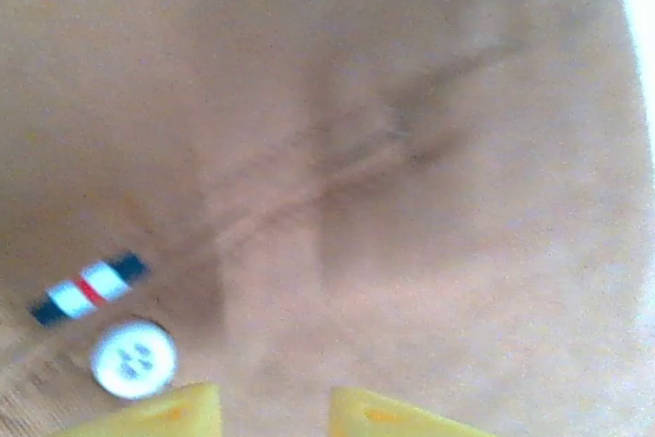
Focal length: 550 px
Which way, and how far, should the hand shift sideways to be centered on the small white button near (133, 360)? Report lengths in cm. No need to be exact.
Roughly 3 centimeters to the left for the small white button near (133, 360).
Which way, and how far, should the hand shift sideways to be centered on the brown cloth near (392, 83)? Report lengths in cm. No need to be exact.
Roughly 3 centimeters to the right for the brown cloth near (392, 83).
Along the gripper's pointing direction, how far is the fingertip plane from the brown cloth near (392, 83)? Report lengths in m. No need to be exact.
0.06 meters ahead.
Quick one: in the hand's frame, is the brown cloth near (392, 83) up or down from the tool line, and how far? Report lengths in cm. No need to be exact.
The up/down offset of the brown cloth near (392, 83) from the tool axis, in gripper coordinates, is 4 centimeters up.
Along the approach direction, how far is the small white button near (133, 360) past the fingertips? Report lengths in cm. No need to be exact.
I'd say 2 centimeters.
